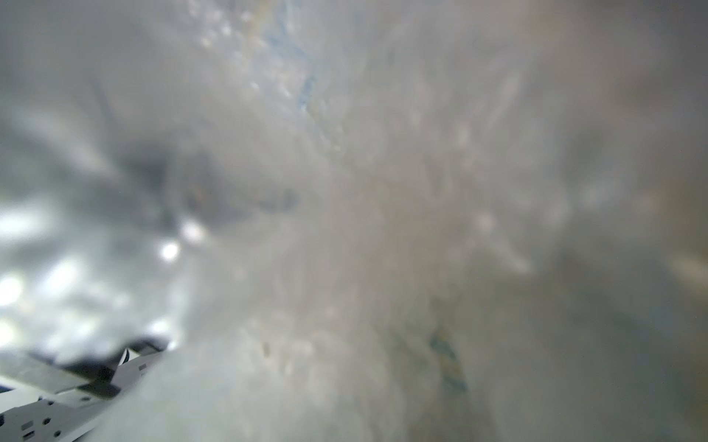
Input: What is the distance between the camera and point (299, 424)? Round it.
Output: 8 cm
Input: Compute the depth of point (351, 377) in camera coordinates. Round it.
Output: 7 cm
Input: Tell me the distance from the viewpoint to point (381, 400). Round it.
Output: 7 cm
